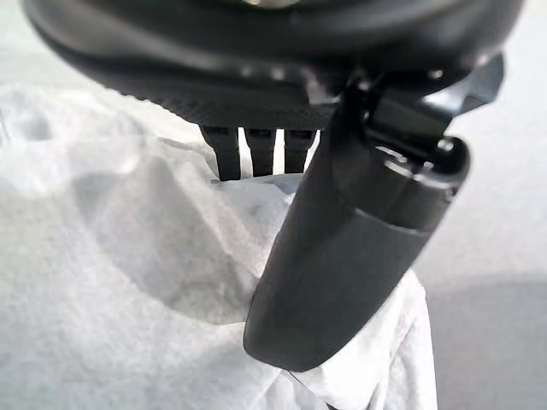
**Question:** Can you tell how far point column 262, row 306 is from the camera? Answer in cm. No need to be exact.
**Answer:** 8 centimetres.

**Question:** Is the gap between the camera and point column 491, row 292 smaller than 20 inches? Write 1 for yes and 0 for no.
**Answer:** 1

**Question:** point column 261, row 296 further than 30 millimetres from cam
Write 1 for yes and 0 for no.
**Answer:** 1

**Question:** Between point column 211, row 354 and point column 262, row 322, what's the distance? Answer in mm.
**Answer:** 38 millimetres.

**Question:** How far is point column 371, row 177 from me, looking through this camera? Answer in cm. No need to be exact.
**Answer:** 4 centimetres.

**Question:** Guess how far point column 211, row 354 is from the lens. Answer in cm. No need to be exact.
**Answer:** 10 centimetres.

